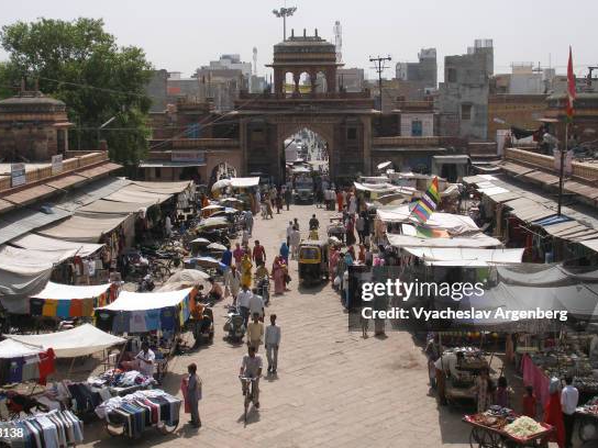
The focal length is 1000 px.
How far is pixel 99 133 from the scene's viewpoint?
3851cm

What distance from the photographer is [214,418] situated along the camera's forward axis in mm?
13520

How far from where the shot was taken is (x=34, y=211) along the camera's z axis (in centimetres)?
2202

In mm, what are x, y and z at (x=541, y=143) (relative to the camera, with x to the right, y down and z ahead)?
(7845, -2615, 32557)

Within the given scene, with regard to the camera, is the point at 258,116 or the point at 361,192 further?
the point at 258,116

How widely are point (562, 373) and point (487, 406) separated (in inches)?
42.7

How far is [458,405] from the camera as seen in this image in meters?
13.7

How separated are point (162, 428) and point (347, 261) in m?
9.73

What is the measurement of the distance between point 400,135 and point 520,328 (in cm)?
3783

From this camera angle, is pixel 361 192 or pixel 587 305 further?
pixel 361 192

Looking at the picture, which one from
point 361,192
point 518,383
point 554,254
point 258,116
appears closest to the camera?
point 518,383

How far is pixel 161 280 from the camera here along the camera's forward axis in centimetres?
2334

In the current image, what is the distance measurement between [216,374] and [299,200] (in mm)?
26411

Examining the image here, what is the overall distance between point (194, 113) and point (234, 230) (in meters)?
21.2

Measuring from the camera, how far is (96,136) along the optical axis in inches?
1565

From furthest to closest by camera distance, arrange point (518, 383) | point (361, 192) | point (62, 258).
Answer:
point (361, 192) → point (62, 258) → point (518, 383)

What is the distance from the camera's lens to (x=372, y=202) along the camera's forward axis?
97.2ft

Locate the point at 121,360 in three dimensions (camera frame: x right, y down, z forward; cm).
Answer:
(-266, 205, 1501)

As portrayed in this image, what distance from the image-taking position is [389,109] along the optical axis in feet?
217

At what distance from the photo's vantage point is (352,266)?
68.7 ft

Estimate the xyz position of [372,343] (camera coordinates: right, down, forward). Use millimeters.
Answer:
(1283, 2094, 17624)

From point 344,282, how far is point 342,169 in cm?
2568

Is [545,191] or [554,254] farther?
[545,191]
